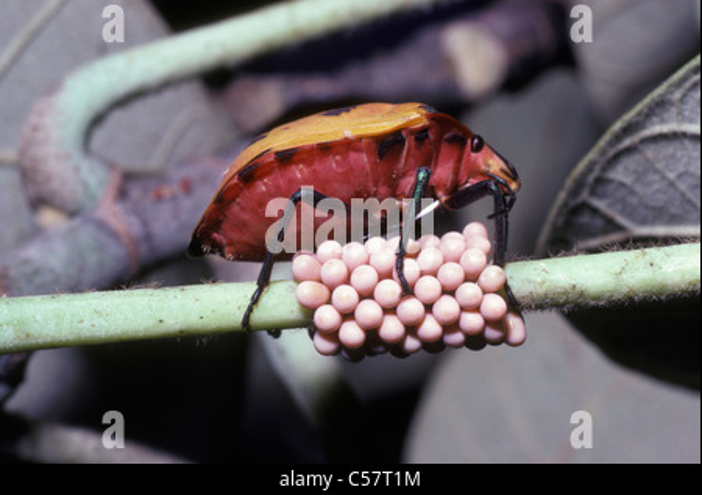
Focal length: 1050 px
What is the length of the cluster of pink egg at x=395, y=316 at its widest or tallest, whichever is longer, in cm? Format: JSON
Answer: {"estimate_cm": 1.2}
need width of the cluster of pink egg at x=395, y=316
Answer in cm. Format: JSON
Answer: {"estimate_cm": 0.6}
